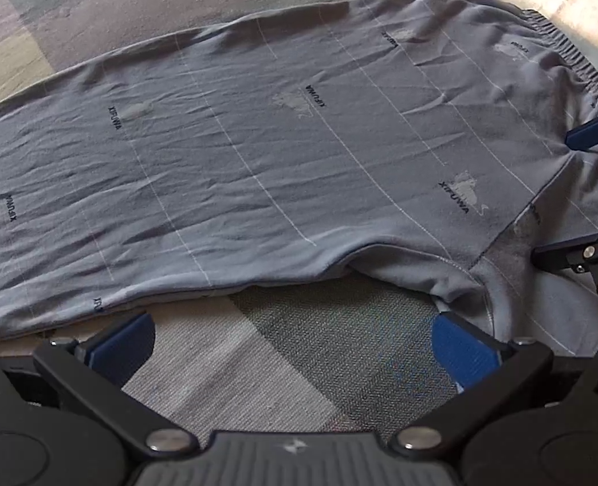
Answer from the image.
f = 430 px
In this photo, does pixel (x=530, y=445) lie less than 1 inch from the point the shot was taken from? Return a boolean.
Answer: false
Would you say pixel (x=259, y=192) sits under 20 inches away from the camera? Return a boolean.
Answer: true
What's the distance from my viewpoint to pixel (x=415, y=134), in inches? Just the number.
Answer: 9.7
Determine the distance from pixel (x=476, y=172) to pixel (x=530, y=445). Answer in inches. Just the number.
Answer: 8.2
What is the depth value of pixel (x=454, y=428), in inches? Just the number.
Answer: 2.5
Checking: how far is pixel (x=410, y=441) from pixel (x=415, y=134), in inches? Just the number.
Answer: 8.5
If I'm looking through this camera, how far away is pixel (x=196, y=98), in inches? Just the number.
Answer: 9.6
